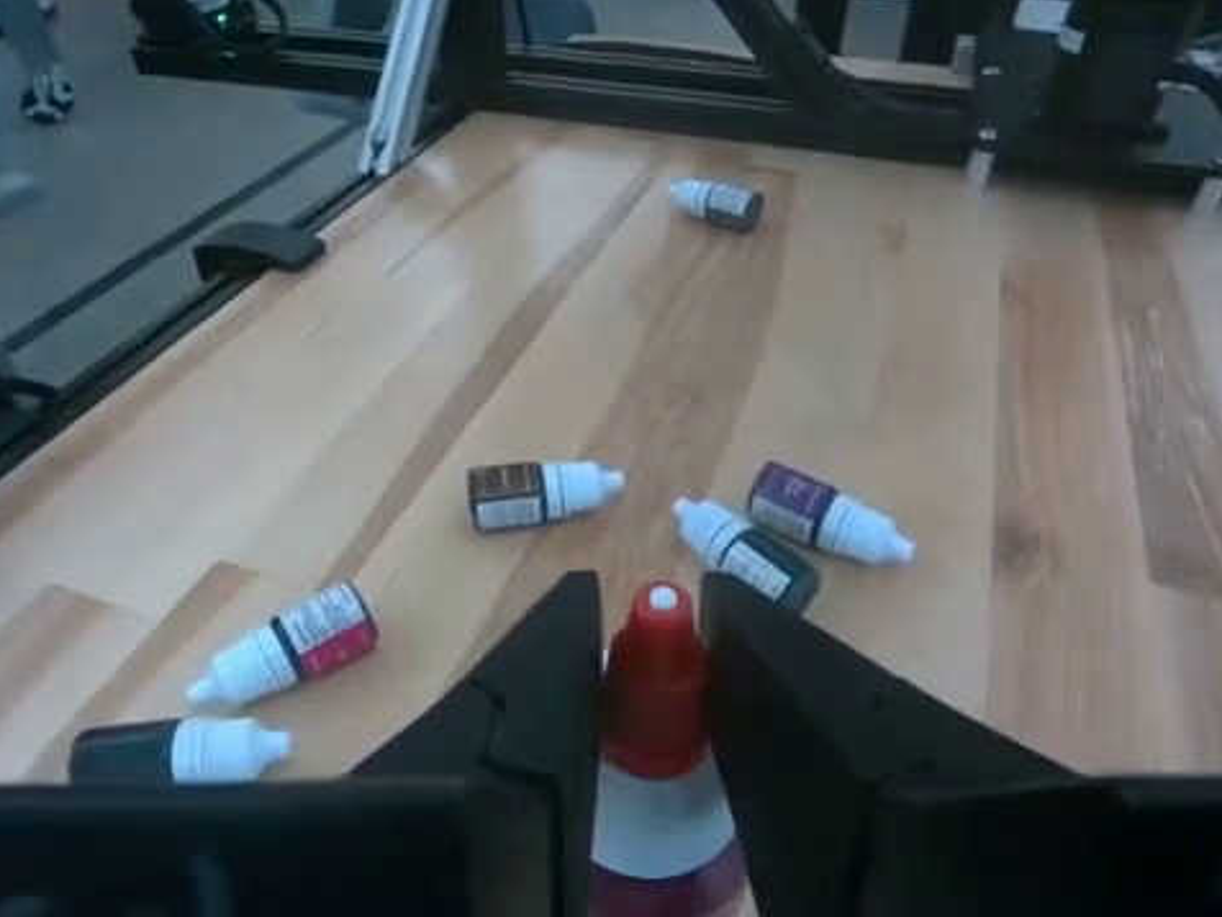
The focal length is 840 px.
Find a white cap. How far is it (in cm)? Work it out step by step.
Position in the image: (222, 751)
Opposite edges: (170, 751), (288, 751)
Apparent span = 288 - 170 = 118 px
Physical span ≈ 2.6 cm
Distance from the camera = focal length * physical span / apparent span = 840 * 2.6 / 118 = 18.5 cm
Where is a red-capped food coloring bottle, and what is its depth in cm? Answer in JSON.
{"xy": [666, 854], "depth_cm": 10.2}
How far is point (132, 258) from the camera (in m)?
2.109
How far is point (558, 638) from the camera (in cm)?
8.4
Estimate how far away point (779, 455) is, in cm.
28.6
